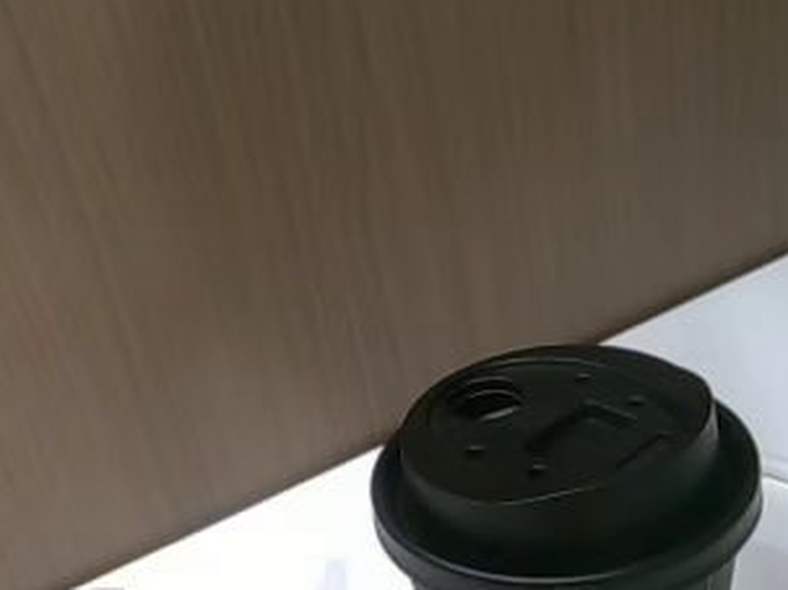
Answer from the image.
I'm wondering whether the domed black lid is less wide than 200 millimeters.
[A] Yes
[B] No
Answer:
A
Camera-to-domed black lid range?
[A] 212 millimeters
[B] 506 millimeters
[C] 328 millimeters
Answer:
A
